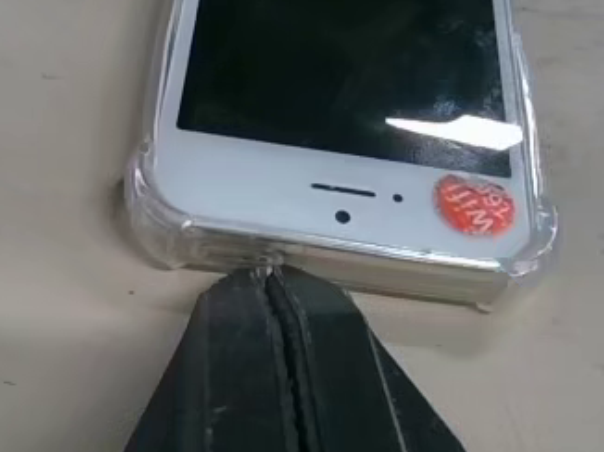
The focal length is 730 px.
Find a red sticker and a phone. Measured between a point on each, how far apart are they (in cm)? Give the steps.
Red sticker: pixel (475, 206), depth ≈ 10.7 cm
Phone: pixel (341, 132), depth ≈ 11.2 cm
Difference across the image ≈ 2.2 cm
Depth difference = 11.2 - 10.7 = 0.5 cm
Distance = sqrt(difference across the image^2 + depth difference^2) = sqrt(2.2^2 + 0.5^2) = 2.3 cm
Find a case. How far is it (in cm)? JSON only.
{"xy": [178, 239], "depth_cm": 10.3}
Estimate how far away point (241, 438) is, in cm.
6.3
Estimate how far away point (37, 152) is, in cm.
11.6
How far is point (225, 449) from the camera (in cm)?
6.2
